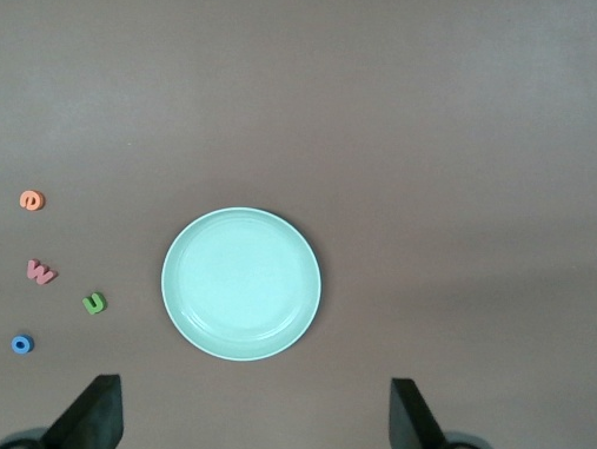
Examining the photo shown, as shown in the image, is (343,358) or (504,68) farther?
(343,358)

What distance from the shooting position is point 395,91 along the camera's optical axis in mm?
549

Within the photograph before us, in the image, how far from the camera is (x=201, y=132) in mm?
559

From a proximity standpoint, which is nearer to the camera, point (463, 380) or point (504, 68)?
point (504, 68)

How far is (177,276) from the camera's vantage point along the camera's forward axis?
579 mm

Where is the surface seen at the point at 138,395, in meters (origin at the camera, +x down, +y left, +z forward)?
(0.236, 0.221, 0.623)

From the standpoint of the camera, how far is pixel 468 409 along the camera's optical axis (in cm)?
62.0

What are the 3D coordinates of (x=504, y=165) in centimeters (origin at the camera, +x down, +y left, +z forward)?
(-7.3, -25.4, 56.3)

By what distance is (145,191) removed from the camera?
57.3 centimetres

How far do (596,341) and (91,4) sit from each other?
30.14 inches

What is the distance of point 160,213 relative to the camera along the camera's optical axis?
0.577 meters

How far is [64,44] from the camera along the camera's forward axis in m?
0.541

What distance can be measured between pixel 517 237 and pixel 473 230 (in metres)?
0.057

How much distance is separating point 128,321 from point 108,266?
7.8 centimetres

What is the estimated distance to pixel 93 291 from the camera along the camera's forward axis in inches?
23.49

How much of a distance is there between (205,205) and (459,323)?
0.364 m

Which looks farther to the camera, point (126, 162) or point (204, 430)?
point (204, 430)

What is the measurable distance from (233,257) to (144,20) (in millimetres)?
306

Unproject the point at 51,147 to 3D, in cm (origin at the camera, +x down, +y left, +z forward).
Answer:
(-9.6, 31.1, 56.4)

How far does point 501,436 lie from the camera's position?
62.7 cm

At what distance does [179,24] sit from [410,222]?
37.0cm
